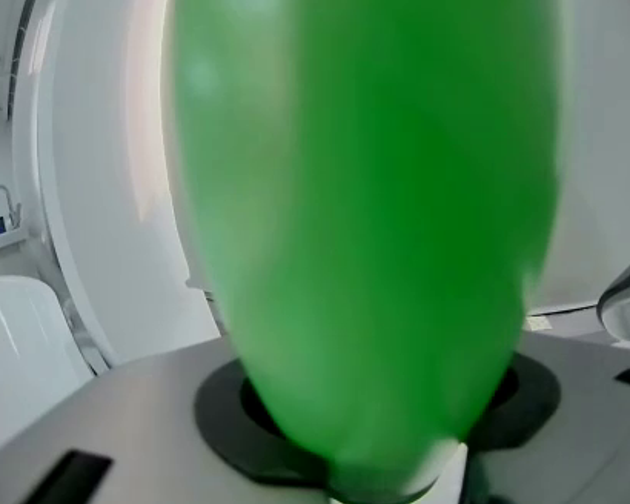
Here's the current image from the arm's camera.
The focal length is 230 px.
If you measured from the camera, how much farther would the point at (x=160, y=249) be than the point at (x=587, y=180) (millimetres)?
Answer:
265 millimetres.
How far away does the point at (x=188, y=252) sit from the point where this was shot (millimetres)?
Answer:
387 millimetres.
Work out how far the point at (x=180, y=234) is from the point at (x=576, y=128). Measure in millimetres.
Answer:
536 millimetres.
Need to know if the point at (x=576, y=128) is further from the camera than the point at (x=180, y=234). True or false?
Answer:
False.
